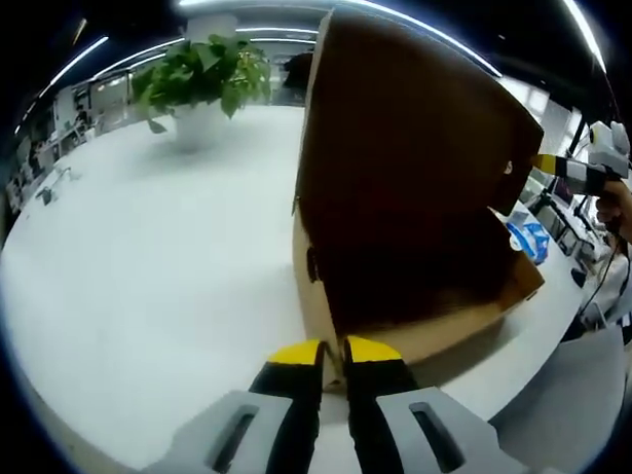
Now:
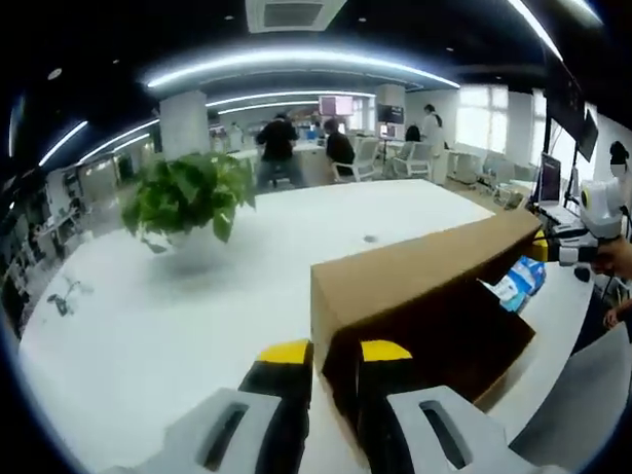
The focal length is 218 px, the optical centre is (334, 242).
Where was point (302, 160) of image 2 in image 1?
hidden
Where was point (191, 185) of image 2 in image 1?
[212, 54]
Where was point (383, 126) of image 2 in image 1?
hidden
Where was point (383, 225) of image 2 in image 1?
hidden
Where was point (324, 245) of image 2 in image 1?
hidden
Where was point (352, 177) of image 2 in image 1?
hidden
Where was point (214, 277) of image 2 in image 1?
[207, 157]
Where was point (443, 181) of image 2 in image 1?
hidden
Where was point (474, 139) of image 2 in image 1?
hidden
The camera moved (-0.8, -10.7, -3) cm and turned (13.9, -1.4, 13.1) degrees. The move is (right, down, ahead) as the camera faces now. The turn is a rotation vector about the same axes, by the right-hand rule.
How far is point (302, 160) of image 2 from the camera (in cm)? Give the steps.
In image 1: hidden, so can't triangulate
Depth ≈ 293.9 cm
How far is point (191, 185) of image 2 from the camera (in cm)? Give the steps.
In image 1: (212, 54)
Lens distortion: too large to triangulate
Depth ≈ 35.3 cm
